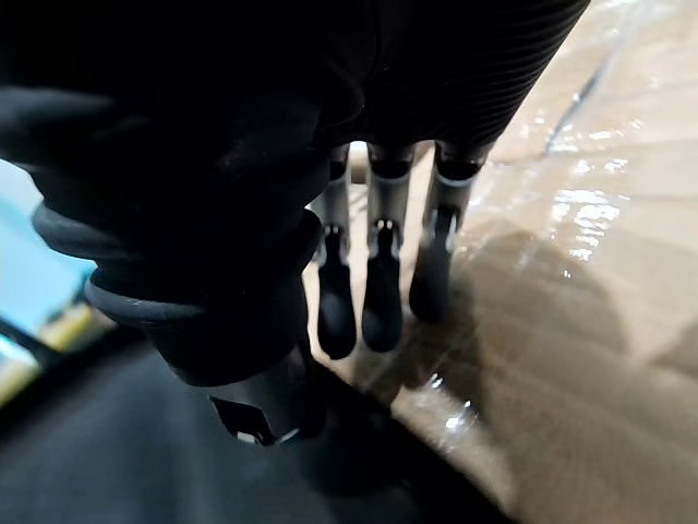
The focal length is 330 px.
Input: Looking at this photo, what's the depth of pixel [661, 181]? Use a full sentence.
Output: Pixel [661, 181] appears at a camera distance of 0.131 metres.
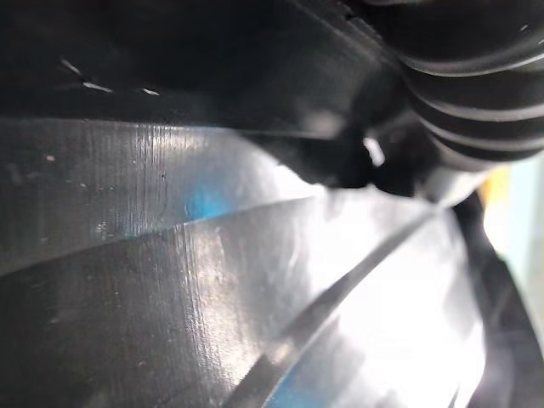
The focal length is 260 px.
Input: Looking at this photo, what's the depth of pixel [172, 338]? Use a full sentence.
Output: Pixel [172, 338] appears at a camera distance of 0.067 metres.
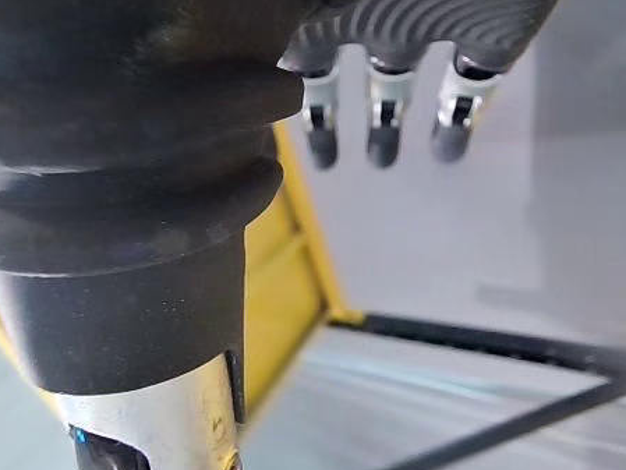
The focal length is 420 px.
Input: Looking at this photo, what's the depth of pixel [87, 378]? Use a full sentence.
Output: Pixel [87, 378] appears at a camera distance of 0.074 metres.
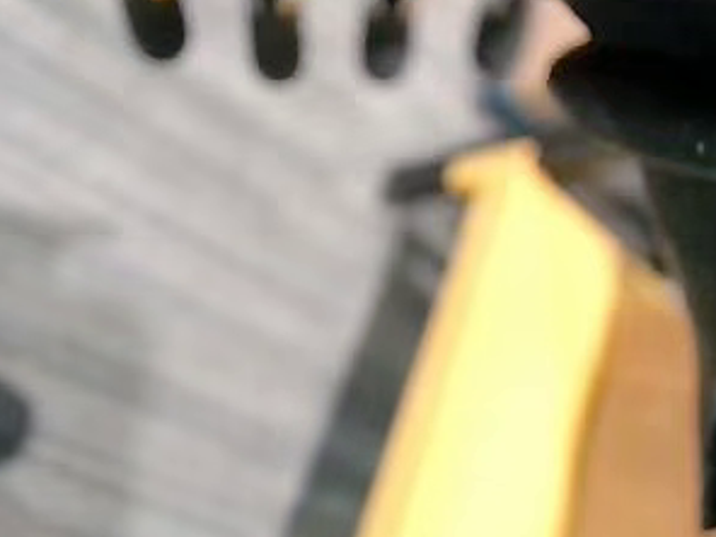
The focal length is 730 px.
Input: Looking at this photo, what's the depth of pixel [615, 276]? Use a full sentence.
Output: Pixel [615, 276] appears at a camera distance of 0.685 metres.
